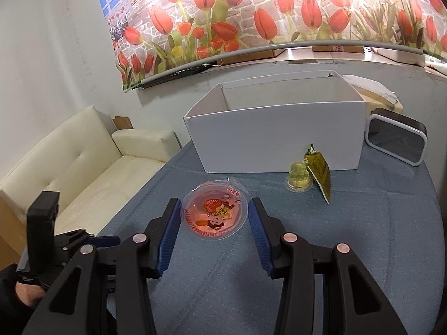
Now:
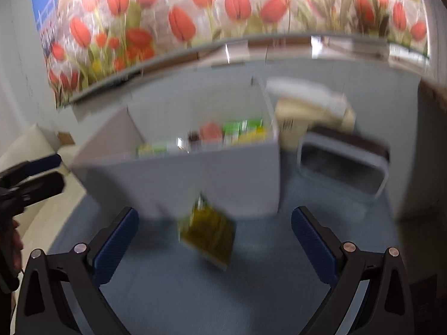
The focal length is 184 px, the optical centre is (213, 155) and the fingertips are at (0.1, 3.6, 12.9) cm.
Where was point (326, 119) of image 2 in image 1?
[384, 105]
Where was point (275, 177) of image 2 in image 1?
[362, 131]
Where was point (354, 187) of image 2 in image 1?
[404, 157]
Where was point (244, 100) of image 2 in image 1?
[323, 88]
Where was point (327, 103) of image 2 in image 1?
[384, 93]
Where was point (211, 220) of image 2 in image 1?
[321, 161]
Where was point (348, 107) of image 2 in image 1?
[397, 100]
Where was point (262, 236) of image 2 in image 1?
[349, 183]
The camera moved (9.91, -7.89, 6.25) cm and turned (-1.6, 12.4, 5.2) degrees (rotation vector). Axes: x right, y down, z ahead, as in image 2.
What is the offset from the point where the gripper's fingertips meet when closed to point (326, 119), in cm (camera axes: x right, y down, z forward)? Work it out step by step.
Same point in image 1: (384, 105)
Lens distortion: too large to triangulate
Depth by eye ≈ 22.8 cm
Right of the camera ≈ 16.6 cm
Down from the camera ≈ -5.2 cm
From the fingertips = (right, down, depth) - fingertips = (16.6, -5.2, 22.8) - (0.1, 3.6, 12.9) = (16.5, -8.8, 9.9) cm
If I closed now, would that point be between the fingertips? no
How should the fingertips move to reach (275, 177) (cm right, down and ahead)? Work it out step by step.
Same point in image 1: (362, 131)
Lens distortion: too large to triangulate
Depth by eye ≈ 16.6 cm
Right of the camera ≈ 5.9 cm
Down from the camera ≈ 2.1 cm
From the fingertips = (right, down, depth) - fingertips = (5.9, 2.1, 16.6) - (0.1, 3.6, 12.9) = (5.8, -1.5, 3.7) cm
If I closed now, would that point be between the fingertips? no
